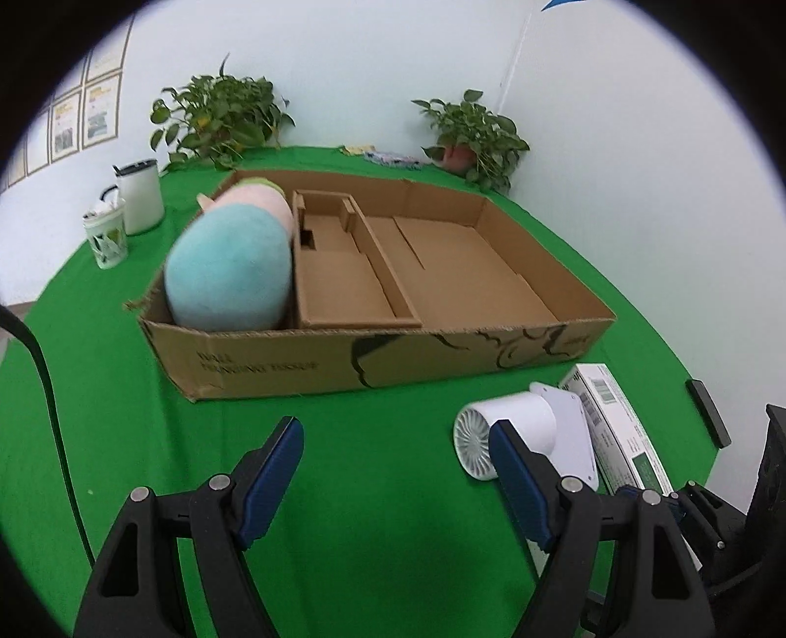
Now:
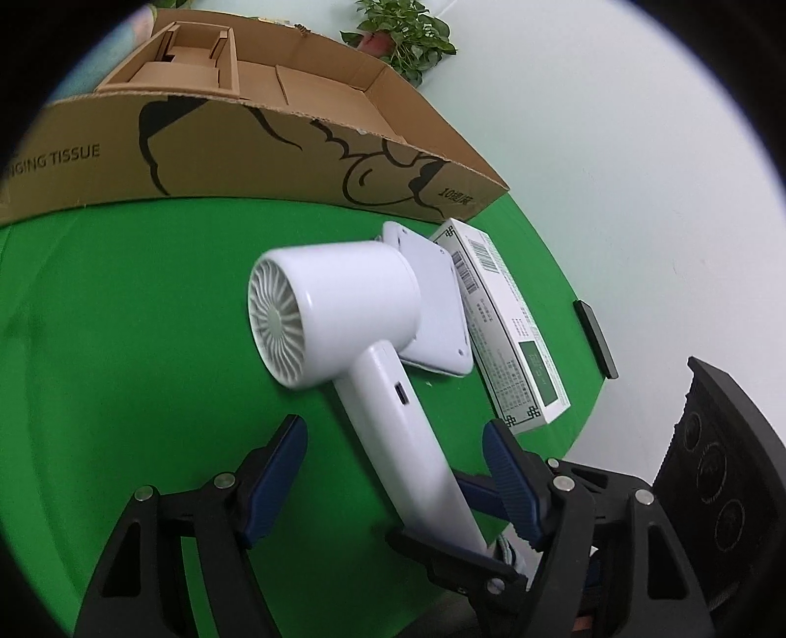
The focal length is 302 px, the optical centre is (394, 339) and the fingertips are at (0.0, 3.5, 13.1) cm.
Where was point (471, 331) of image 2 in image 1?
[597, 454]
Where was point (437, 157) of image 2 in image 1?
[561, 324]
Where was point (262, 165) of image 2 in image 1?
[441, 362]
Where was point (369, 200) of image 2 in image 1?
[514, 363]
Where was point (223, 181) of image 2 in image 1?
[413, 374]
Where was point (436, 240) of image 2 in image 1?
[567, 385]
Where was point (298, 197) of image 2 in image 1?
[465, 373]
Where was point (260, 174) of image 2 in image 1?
[439, 367]
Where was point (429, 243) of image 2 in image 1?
[563, 392]
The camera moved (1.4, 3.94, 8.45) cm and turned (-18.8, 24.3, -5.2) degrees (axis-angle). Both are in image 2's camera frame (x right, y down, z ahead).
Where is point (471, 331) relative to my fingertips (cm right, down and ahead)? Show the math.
In image 1: (597, 454)
Lens distortion: too large to triangulate
Depth ≈ 22.3 cm
Right of the camera = (x - centre x) * depth / focal length = (471 - 394) * 22.3 / 302 = 5.7 cm
Down from the camera = (y - centre y) * depth / focal length = (331 - 339) * 22.3 / 302 = -0.6 cm
From the fingertips = (right, down, depth) - fingertips = (5.7, -0.6, 22.3) - (0.0, 3.5, 13.1) = (5.7, -4.1, 9.2) cm
Would the fingertips close on that exact spot? no
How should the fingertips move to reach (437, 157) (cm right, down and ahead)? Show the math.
In image 1: (561, 324)
Lens distortion: too large to triangulate
Depth ≈ 18.7 cm
Right of the camera ≈ 3.1 cm
Down from the camera ≈ -13.1 cm
From the fingertips = (right, down, depth) - fingertips = (3.1, -13.1, 18.7) - (0.0, 3.5, 13.1) = (3.1, -16.6, 5.6) cm
Would the fingertips close on that exact spot? no
